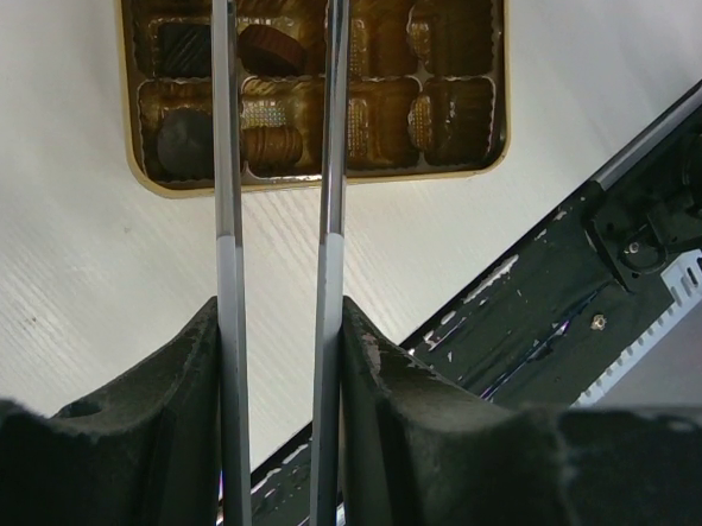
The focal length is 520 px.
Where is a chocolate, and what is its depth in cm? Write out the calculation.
Pixel: (271, 51)
Endpoints: (267, 76), (275, 29)
Size in pixels = sqrt((275 - 267)^2 + (76 - 29)^2) = 48 px
True size: about 2.1 cm
Depth = focal length * true size / size in pixels = 520 * 2.1 / 48 = 22.8 cm
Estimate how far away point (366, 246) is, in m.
0.300
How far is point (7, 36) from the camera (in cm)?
24.0
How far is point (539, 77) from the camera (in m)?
0.322
